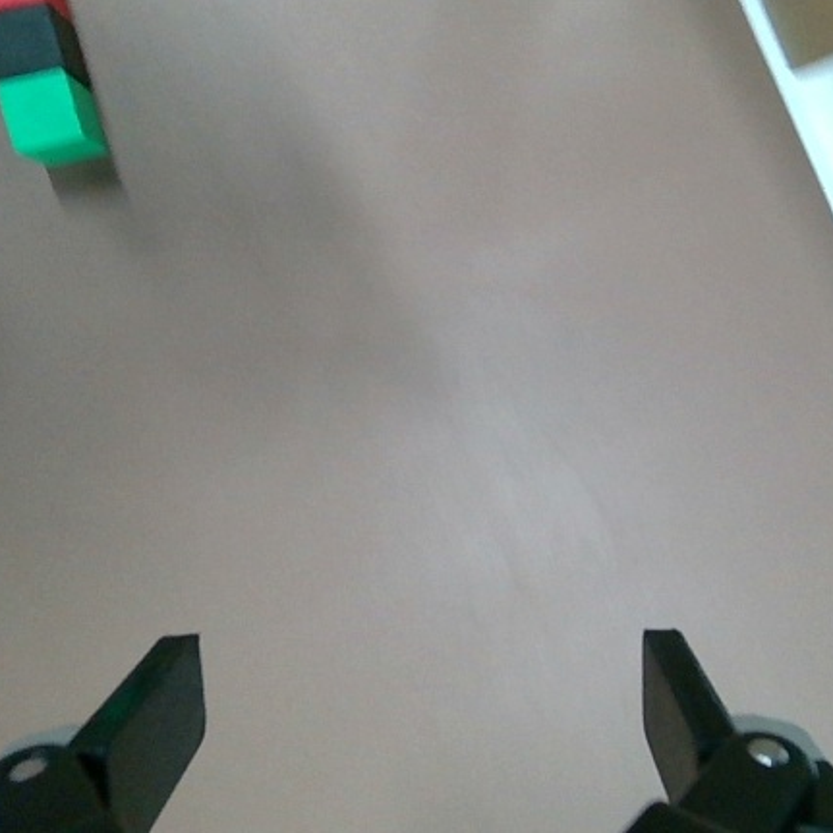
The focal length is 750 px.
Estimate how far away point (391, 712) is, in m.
0.452
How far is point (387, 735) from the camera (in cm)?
45.2
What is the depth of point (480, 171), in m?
0.432
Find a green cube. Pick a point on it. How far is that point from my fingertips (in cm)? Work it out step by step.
Where the fingertips would meet: at (423, 644), depth ≈ 16.4 cm
Green cube: at (49, 109), depth ≈ 37.1 cm
Ahead = object depth - fingertip depth = 37.1 - 16.4 = 20.7 cm
Right of the fingertips ≈ -20.1 cm
Down from the fingertips ≈ -19.2 cm
Total distance = √(ahead² + right² + down²) = √(20.7² + (-20.1)² + (-19.2)²) = 34.7 cm
